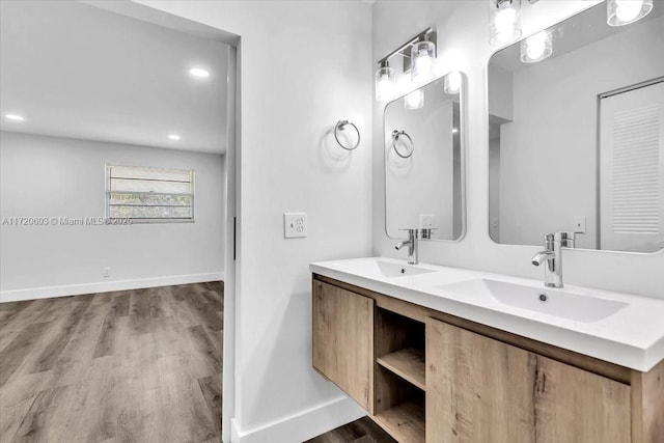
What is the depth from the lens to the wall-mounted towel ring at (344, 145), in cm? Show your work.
Opposite edges: (347, 119), (347, 150)
Physical span across the line of sight: about 18.1 cm
Apparent span = 150 - 119 = 31 px
Focal length: about 310 px
Distance from the camera = focal length * physical span / apparent span = 310 * 18.1 / 31 = 181.0 cm
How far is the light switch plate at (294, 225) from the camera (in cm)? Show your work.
Opposite edges: (294, 212), (294, 238)
Physical span across the line of sight: about 14.0 cm
Apparent span = 238 - 212 = 26 px
Distance from the camera = focal length * physical span / apparent span = 310 * 14.0 / 26 = 166.9 cm
